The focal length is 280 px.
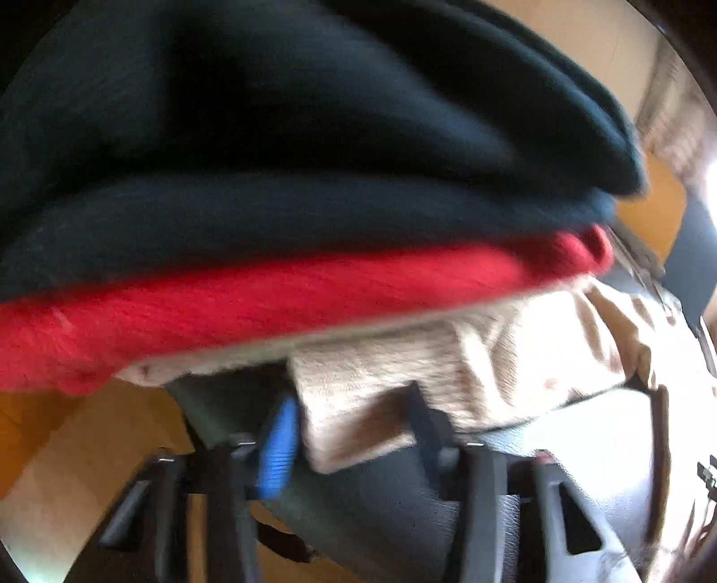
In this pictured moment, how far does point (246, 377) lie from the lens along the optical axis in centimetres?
14.5

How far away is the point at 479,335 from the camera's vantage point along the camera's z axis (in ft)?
0.403

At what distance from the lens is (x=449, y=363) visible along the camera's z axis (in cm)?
11.6

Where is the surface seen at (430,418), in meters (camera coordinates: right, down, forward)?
(0.026, 0.034, 0.085)

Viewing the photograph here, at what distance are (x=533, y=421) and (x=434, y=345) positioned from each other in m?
0.086

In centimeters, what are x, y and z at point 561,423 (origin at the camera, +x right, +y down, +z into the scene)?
(13.7, 6.9, 13.1)

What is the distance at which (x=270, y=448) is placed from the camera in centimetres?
7.8

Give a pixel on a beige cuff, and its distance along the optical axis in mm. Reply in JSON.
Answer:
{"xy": [358, 418], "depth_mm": 109}

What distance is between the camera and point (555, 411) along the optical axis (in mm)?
133

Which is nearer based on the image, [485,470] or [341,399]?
[485,470]

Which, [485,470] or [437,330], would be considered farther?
[437,330]

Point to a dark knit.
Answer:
[291, 148]

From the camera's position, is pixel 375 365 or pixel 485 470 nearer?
pixel 485 470

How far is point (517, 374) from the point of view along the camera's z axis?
11.8 cm

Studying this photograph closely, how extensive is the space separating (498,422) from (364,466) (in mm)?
70

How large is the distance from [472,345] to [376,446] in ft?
0.205

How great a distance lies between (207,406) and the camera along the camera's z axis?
14.2 centimetres

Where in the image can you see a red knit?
(269, 291)

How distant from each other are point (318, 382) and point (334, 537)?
85mm

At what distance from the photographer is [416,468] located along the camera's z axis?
0.117 metres
